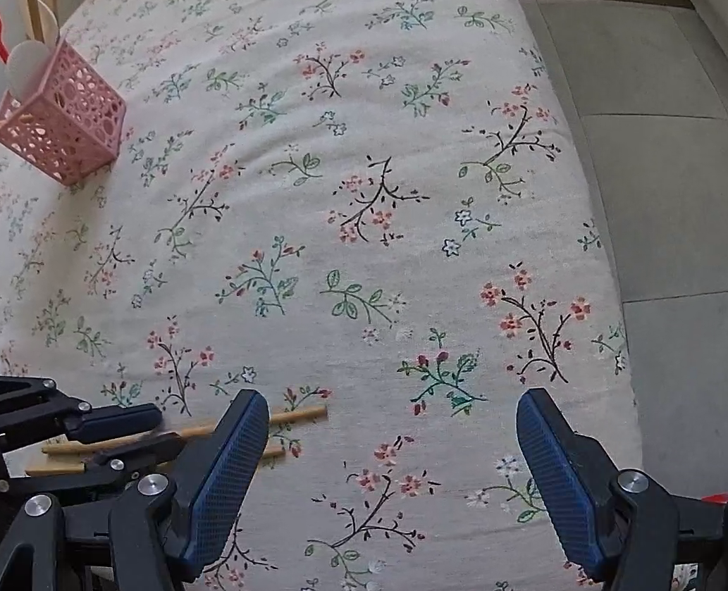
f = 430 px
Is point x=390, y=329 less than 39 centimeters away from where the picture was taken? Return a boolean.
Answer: true
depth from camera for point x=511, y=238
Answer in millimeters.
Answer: 211 millimeters
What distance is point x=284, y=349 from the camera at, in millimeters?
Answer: 227 millimeters
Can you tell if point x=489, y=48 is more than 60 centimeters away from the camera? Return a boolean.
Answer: false
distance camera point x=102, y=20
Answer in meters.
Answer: 0.427 meters
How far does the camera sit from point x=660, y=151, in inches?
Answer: 20.2 inches
